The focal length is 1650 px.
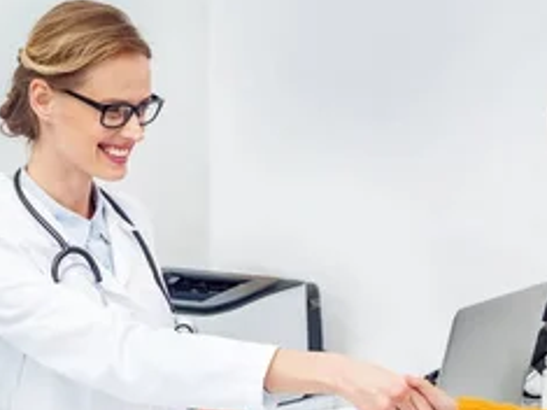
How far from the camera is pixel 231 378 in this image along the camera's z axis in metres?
2.07

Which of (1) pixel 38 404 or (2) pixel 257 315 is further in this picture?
(2) pixel 257 315

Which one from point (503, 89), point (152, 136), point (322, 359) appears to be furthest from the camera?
point (152, 136)

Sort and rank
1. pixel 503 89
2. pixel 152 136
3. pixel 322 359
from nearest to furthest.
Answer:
pixel 322 359
pixel 503 89
pixel 152 136

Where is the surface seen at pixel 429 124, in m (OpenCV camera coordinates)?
(0.27, -0.14, 2.90)

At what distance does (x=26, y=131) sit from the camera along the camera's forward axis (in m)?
2.40

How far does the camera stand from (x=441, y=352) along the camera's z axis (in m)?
2.92

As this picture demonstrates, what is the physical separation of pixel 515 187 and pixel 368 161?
14.8 inches

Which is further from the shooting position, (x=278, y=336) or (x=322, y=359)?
(x=278, y=336)

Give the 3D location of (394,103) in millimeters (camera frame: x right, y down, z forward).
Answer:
(218, -183, 2971)

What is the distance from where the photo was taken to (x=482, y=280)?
2814 mm

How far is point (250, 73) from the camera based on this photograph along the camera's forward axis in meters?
3.30

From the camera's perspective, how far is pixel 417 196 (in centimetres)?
294

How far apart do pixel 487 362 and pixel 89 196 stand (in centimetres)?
66

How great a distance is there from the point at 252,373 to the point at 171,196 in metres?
1.76

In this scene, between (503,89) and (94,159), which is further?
(503,89)

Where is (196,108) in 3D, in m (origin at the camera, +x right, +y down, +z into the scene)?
(-0.18, -0.22, 3.84)

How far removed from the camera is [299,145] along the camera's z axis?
3.20 m

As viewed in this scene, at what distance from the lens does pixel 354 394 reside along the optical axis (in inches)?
79.9

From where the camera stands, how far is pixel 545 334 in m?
2.41

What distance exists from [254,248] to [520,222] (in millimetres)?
734

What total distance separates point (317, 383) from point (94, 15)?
659mm

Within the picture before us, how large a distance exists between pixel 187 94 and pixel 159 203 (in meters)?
0.26
